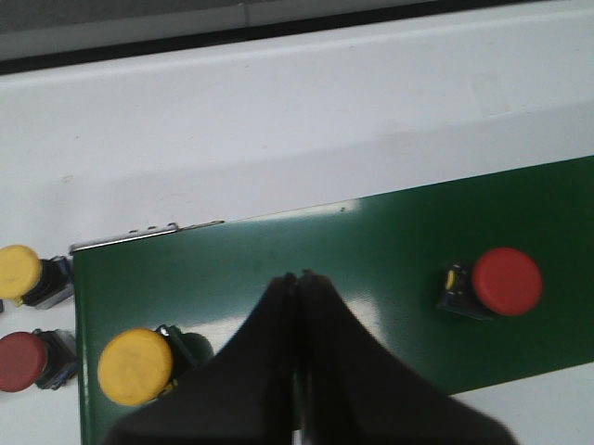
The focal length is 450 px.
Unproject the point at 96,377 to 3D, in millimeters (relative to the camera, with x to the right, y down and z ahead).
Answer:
(-131, 115, 299)

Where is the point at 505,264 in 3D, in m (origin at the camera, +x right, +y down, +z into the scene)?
(0.123, 0.037, 0.271)

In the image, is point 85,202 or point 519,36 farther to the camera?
point 519,36

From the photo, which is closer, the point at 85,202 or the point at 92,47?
the point at 85,202

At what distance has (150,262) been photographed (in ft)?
1.057

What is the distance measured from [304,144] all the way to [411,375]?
1.196 ft

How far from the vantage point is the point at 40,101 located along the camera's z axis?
0.435m

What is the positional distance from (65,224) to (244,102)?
0.195 m

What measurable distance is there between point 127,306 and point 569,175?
335 mm

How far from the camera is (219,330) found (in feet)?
1.020

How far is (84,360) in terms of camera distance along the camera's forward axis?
0.302m

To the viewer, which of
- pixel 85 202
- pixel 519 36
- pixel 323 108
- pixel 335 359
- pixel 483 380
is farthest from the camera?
pixel 519 36

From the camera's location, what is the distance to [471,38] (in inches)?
18.41

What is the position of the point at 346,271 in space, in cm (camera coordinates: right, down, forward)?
(3.5, 4.9, 32.4)

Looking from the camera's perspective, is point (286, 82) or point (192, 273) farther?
point (286, 82)

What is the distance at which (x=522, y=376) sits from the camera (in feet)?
0.994

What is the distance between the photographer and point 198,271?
322 millimetres

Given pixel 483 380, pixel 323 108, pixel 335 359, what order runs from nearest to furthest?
1. pixel 335 359
2. pixel 483 380
3. pixel 323 108

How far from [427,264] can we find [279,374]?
10.56 inches

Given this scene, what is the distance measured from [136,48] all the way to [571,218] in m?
0.412

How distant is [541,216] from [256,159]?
0.238 meters

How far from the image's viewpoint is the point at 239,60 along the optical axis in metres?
0.454

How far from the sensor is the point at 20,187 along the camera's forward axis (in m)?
0.409
